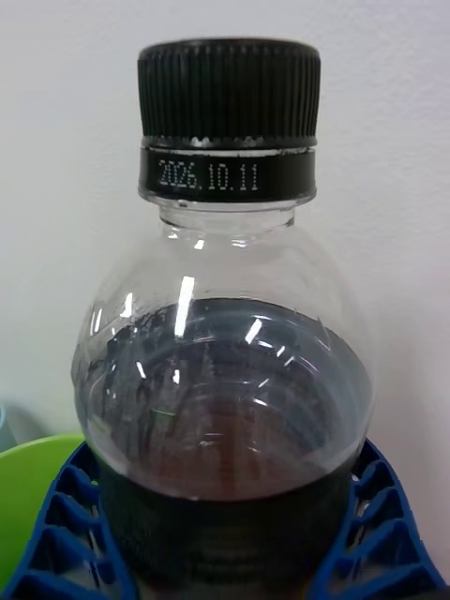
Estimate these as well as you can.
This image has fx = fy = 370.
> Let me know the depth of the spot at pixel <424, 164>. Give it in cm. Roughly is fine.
16
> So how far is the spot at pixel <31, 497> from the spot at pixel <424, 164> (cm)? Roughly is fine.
37
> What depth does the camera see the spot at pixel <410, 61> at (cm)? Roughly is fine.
15
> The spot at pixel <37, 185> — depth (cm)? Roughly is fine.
25
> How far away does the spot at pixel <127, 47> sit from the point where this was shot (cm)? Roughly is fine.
19
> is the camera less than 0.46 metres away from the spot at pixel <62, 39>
yes
